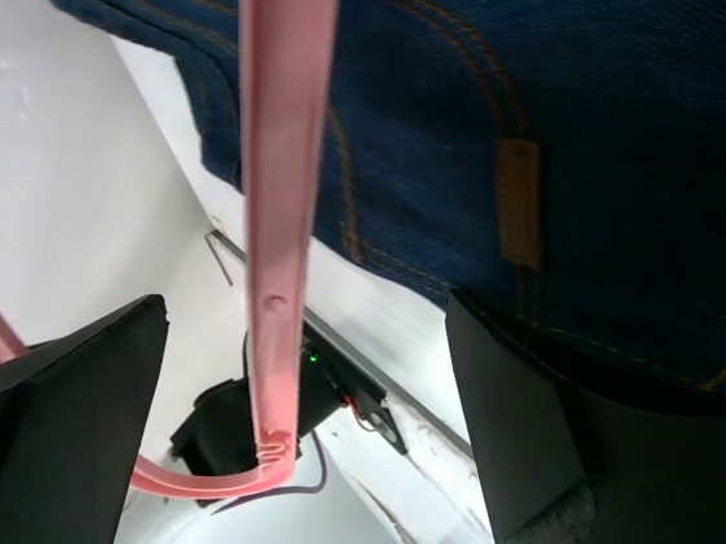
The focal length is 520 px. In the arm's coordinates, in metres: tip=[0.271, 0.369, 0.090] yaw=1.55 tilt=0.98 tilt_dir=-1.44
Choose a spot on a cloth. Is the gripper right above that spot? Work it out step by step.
Cloth: at (579, 35)
Where the gripper would land: (404, 240)
Offset right in the image ≈ 0.023 m
Offset up in the image ≈ 0.085 m
Image right, in the arm's axes = (cos(yaw), sin(yaw)) = (cos(1.55), sin(1.55)) = (0.021, 1.000)
Image up, in the arm's axes = (-sin(yaw), cos(yaw)) = (-1.000, 0.021)
Move = offset right × image right + offset up × image up = 0.023 × (0.021, 1.000) + 0.085 × (-1.000, 0.021) = (-0.085, 0.025) m
Target = tip + move = (0.271, 0.369) + (-0.085, 0.025) = (0.186, 0.394) m
Length of the move = √((-0.085)² + 0.025²) = 0.089 m
Lined up (within 0.02 m)? 0.089 ≥ 0.02, so no
